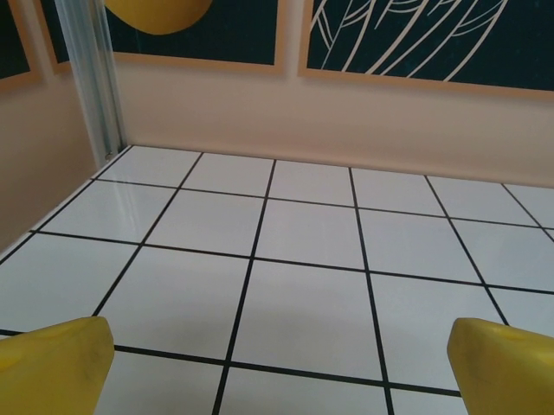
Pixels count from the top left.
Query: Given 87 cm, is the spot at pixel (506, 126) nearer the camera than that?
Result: Yes.
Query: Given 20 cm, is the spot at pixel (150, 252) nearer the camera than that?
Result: No.
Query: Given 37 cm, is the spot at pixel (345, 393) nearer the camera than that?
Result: Yes.
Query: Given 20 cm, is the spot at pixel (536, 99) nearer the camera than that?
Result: No.
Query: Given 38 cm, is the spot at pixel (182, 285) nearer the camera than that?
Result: Yes.
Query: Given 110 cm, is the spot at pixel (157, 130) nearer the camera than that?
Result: Yes.
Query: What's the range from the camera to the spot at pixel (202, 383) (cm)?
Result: 20.3 cm from the camera.
